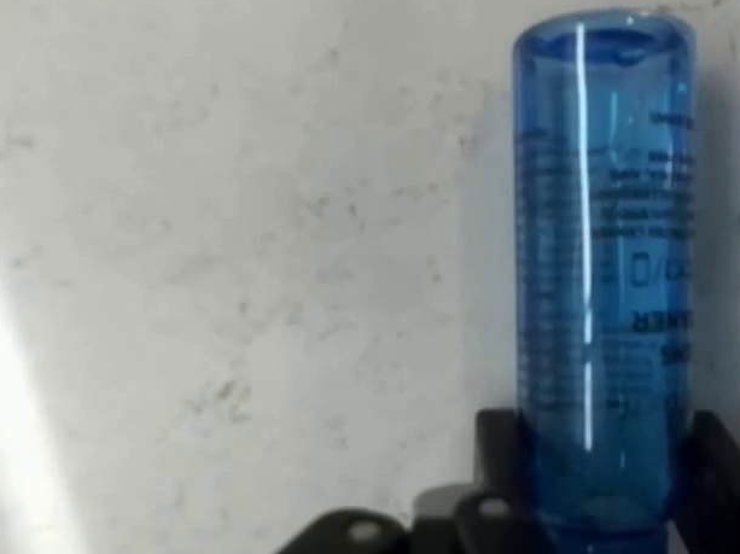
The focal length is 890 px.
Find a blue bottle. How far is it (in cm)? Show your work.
Location: (605, 263)
Endpoints: (516, 331), (688, 331)
Size in the image = 688 - 516 = 172 px
Actual size: about 2.9 cm
Distance from the camera = focal length * actual size / size in the image = 890 * 2.9 / 172 = 15.0 cm
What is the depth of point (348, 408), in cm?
17.5
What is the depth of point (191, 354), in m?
0.172
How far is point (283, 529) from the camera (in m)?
0.176
